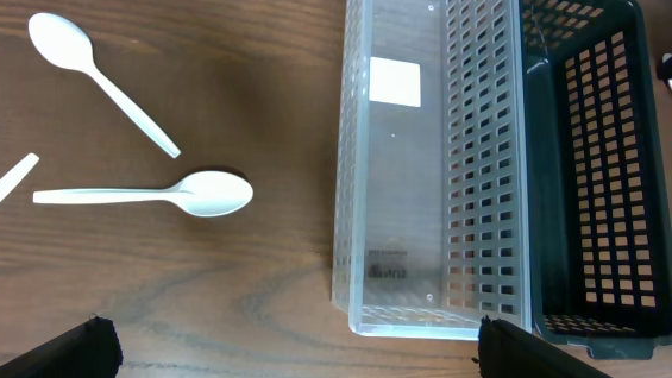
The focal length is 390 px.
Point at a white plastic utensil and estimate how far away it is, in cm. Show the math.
Pixel: (213, 193)
Edge pixels: (33, 194), (252, 194)
Size in the image = 252 − 33 = 219 px
Actual size ≈ 16.8 cm
Depth = focal length × actual size / size in the image = 390 × 16.8 / 219 = 29.9 cm
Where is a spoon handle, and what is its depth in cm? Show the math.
Pixel: (139, 118)
Edge pixels: (93, 71), (178, 156)
Size in the image = √((178 − 93)² + (156 − 71)²) = 120 px
Actual size ≈ 9.9 cm
Depth = focal length × actual size / size in the image = 390 × 9.9 / 120 = 32.2 cm
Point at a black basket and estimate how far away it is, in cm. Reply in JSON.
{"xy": [598, 215], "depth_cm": 34.7}
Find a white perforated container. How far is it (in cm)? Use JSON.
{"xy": [432, 240], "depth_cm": 35.2}
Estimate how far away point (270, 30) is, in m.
0.357
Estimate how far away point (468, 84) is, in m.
0.345
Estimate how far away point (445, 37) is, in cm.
38.6
